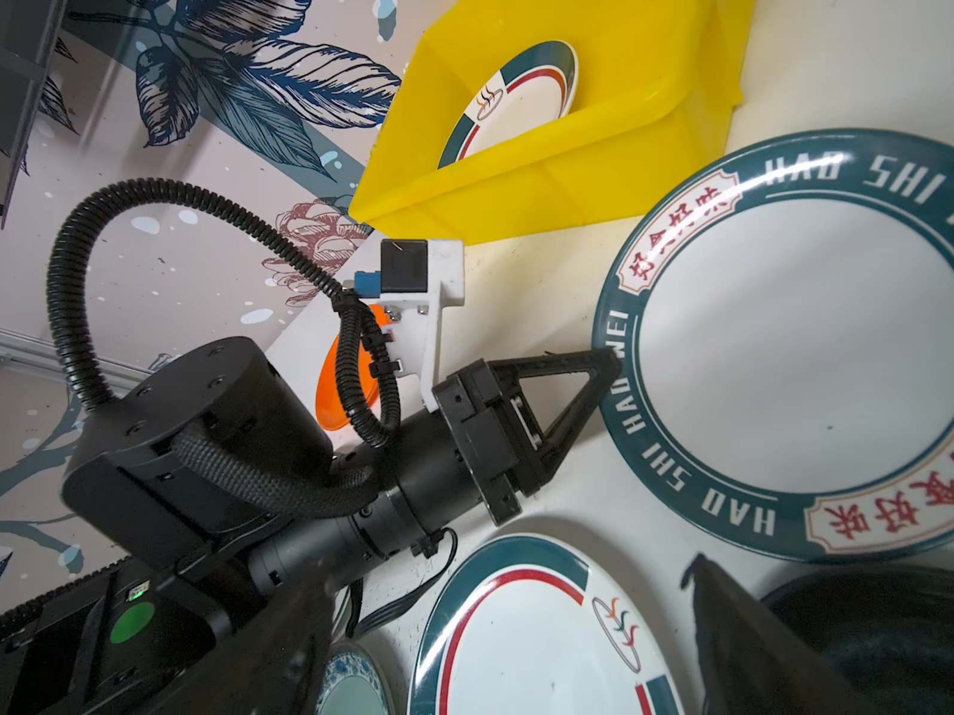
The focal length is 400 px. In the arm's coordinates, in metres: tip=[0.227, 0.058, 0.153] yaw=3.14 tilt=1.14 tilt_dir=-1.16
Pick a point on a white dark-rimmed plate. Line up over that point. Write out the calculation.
White dark-rimmed plate: at (537, 639)
Going straight down, the gripper lands at: (715, 593)
Error right in the image: about -0.105 m
Error up in the image: about -0.022 m
Image right, in the arm's axes = (cos(yaw), sin(yaw)) = (cos(3.14), sin(3.14)) = (-1.000, 0.002)
Image up, in the arm's axes = (-sin(yaw), cos(yaw)) = (-0.002, -1.000)
Move = error right * image right + error up * image up = -0.105 * (-1.000, 0.002) + (-0.022) * (-0.002, -1.000) = (0.105, 0.022) m
Goal = tip + move = (0.227, 0.058) + (0.105, 0.022) = (0.332, 0.080) m
Length of the move = sqrt(0.105^2 + 0.022^2) = 0.107 m
Lined up before moving (within 0.02 m)? 0.107 >= 0.02, so no
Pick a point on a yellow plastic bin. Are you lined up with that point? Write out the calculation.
Yellow plastic bin: at (593, 167)
Going straight down, the gripper lands at: (715, 593)
Error right in the image: about -0.004 m
Error up in the image: about 0.227 m
Image right, in the arm's axes = (cos(yaw), sin(yaw)) = (cos(3.14), sin(3.14)) = (-1.000, 0.002)
Image up, in the arm's axes = (-sin(yaw), cos(yaw)) = (-0.002, -1.000)
Move = error right * image right + error up * image up = -0.004 * (-1.000, 0.002) + 0.227 * (-0.002, -1.000) = (0.004, -0.227) m
Goal = tip + move = (0.227, 0.058) + (0.004, -0.227) = (0.231, -0.169) m
Length of the move = sqrt(0.004^2 + (-0.227)^2) = 0.227 m
Lined up (within 0.02 m)? 0.227 >= 0.02, so no
